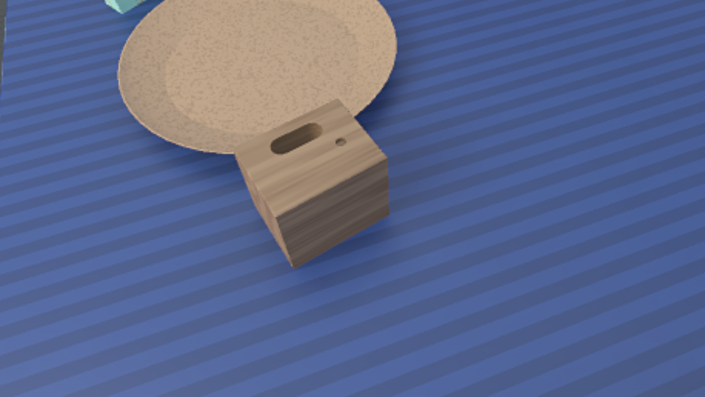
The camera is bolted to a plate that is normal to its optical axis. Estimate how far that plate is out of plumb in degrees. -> 56 degrees
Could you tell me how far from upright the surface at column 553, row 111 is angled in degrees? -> 90 degrees
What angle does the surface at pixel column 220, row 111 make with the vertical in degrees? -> 90 degrees
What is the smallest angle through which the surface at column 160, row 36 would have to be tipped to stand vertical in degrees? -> 66 degrees
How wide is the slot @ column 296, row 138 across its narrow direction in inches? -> 0.5 inches
